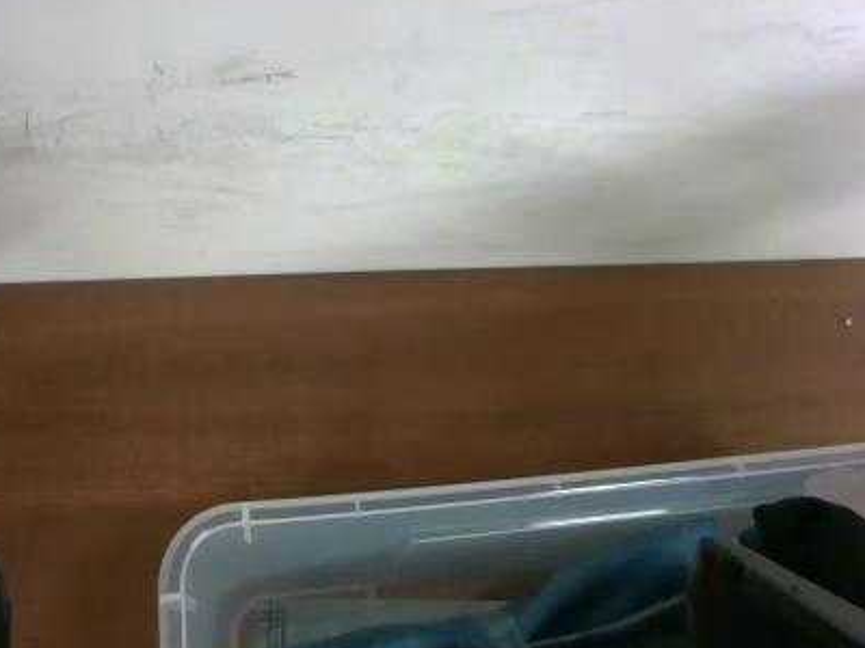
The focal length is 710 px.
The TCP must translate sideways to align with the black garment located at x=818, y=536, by 20 cm right.
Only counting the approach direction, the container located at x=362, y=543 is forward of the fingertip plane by 15 cm.
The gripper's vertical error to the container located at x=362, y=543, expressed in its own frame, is 13 cm down.
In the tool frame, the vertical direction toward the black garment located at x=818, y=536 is down.
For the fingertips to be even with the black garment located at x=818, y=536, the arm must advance 16 cm.
